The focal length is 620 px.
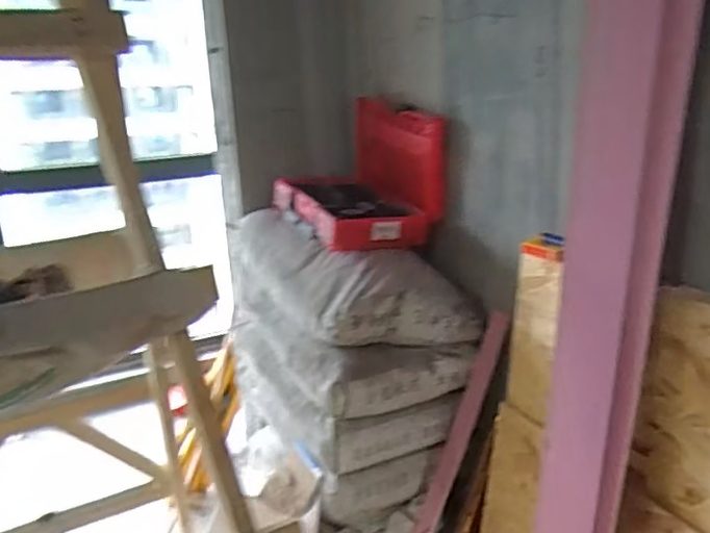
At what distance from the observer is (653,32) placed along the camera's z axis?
840mm

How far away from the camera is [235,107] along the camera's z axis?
1.701m

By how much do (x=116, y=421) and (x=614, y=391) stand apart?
98.7cm

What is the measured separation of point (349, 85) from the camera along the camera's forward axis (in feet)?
5.974

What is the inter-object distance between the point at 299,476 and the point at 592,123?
95.1 cm

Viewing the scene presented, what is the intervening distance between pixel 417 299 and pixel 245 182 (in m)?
0.682

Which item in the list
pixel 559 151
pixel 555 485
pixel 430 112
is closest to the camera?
pixel 555 485

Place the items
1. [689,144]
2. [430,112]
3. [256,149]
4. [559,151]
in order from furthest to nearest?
[256,149]
[430,112]
[559,151]
[689,144]

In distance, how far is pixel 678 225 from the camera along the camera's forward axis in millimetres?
929

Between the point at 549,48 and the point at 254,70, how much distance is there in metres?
0.866

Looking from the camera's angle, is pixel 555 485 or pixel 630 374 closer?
pixel 630 374

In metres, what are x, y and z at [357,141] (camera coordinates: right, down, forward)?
(0.007, -0.360, 1.765)

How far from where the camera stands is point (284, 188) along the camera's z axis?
5.276 ft

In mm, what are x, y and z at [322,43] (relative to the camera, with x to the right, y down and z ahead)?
(-93, -632, 1741)

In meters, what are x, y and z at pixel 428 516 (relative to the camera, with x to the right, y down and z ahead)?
(0.160, 0.546, 1.343)

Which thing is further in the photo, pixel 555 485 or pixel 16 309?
pixel 555 485

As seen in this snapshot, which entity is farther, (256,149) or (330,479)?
(256,149)

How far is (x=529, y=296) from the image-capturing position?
1176 mm

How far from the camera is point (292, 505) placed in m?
1.353

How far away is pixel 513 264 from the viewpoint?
4.139 ft

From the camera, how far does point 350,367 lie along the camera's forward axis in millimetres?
1236

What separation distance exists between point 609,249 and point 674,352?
0.584ft

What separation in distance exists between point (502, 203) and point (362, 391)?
487mm
